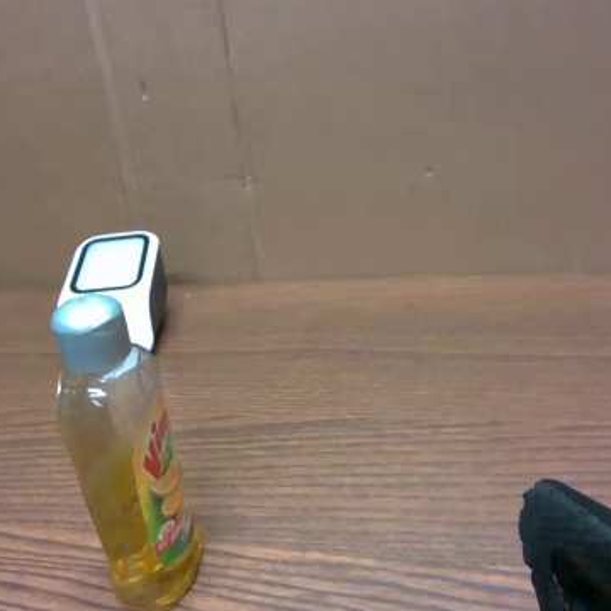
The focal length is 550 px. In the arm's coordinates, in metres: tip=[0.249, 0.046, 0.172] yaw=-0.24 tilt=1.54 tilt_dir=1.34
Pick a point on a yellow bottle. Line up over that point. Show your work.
Yellow bottle: at (112, 404)
Going straight down, the gripper lands: below the picture
Gap right in the picture ≈ -0.073 m
Gap up in the picture ≈ 0.124 m
Picture right, in the arm's axes = (cos(yaw), sin(yaw)) = (cos(-0.24), sin(-0.24)) = (0.971, -0.238)
Picture up, in the arm's axes = (-sin(yaw), cos(yaw)) = (0.238, 0.971)
Move = gap right * picture right + gap up * picture up = -0.073 * (0.971, -0.238) + 0.124 * (0.238, 0.971) = (-0.041, 0.138) m
New position = tip + move = (0.249, 0.046) + (-0.041, 0.138) = (0.208, 0.184) m
Distance to move = sqrt((-0.041)^2 + 0.138^2) = 0.144 m
Lined up already (within 0.02 m)? 0.144 >= 0.02, so no
